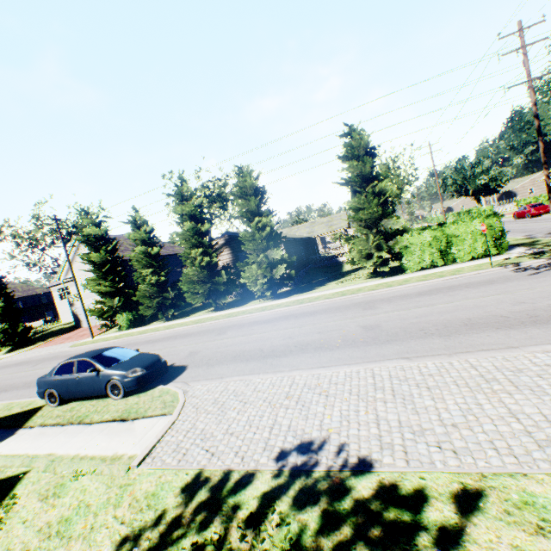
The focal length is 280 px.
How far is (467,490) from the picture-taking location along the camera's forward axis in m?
3.54

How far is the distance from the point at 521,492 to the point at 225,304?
21724 millimetres

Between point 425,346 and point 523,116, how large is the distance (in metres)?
105

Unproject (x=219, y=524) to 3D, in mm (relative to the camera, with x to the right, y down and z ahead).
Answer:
(-808, 3571, 3947)

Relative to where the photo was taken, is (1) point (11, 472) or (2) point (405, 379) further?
(1) point (11, 472)

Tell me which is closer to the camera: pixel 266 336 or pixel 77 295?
pixel 266 336

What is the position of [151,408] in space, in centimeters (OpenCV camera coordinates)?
(-359, 386, 800)

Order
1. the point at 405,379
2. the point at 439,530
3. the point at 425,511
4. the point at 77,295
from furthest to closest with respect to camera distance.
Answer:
1. the point at 77,295
2. the point at 405,379
3. the point at 425,511
4. the point at 439,530

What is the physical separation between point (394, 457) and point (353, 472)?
69 centimetres

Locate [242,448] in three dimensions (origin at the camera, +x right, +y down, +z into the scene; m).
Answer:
(-0.65, 3.39, 5.41)

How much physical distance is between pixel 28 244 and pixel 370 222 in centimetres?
6075

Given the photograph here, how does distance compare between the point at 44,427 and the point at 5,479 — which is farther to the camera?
the point at 44,427

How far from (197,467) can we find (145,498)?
3.05ft

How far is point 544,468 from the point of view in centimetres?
354

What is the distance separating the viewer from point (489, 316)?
28.0 feet

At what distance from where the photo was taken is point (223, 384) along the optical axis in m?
8.54

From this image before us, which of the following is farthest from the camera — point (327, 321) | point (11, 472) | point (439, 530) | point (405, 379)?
point (327, 321)

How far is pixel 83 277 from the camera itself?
3603 centimetres

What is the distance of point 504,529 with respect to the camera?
119 inches

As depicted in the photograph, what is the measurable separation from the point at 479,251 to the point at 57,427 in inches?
849

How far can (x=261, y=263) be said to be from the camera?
2189 centimetres

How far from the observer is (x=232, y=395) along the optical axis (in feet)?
25.1

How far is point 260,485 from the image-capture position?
4.45m
